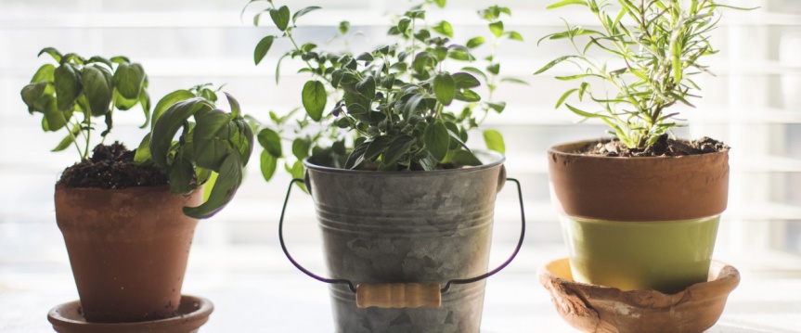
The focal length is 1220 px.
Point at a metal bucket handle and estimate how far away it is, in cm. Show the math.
Position in the image: (401, 290)
Edge pixels: (297, 268), (510, 262)
Apparent size = √((510 − 297)² + (268 − 262)²) = 213 px
True size ≈ 15.8 cm
Depth = focal length × true size ÷ apparent size = 1220 × 15.8 ÷ 213 = 90.5 cm
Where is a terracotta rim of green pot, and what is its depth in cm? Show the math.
Position in the image: (637, 185)
Edge pixels: (551, 181), (728, 188)
Apparent size = √((728 − 551)² + (188 − 181)²) = 177 px
True size ≈ 13.6 cm
Depth = focal length × true size ÷ apparent size = 1220 × 13.6 ÷ 177 = 93.7 cm
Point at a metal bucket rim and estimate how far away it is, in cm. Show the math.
Position in the image: (478, 154)
Edge pixels: (303, 165), (504, 161)
Apparent size = √((504 − 303)² + (165 − 161)²) = 201 px
True size ≈ 16.3 cm
Depth = focal length × true size ÷ apparent size = 1220 × 16.3 ÷ 201 = 98.9 cm
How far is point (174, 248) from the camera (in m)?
0.953
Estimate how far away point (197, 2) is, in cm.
117.2
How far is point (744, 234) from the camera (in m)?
1.178
